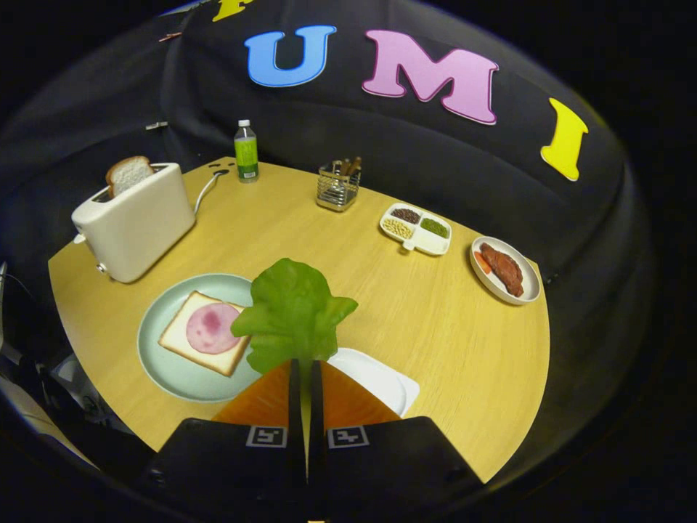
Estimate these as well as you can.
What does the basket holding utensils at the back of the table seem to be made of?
Metal wire
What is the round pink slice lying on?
The round pink slice is on a square slice of bread.
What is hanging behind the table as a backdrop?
Black fabric with colourful letters
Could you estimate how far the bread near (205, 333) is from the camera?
Roughly 9.0 inches
